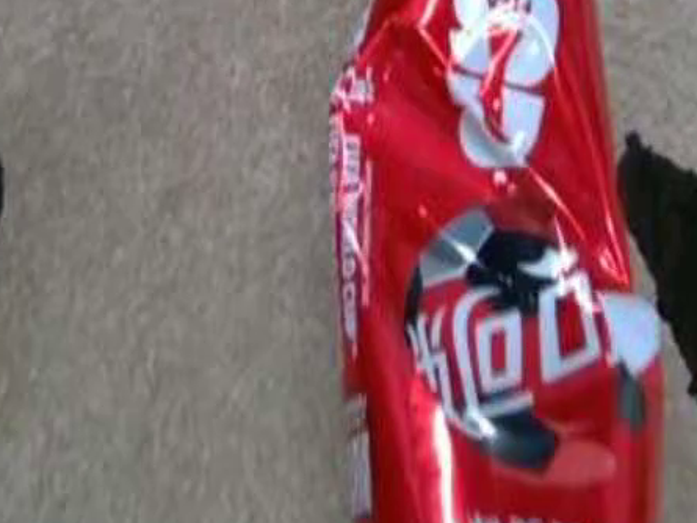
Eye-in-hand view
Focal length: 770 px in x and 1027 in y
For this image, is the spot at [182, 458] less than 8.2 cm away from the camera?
no
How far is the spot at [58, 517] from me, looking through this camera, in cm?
19.1 cm
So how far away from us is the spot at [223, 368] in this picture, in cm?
19.9 cm
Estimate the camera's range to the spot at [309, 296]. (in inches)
8.1 in
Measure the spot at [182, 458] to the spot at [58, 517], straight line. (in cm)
3.4 cm
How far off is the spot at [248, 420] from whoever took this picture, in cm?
19.7 cm
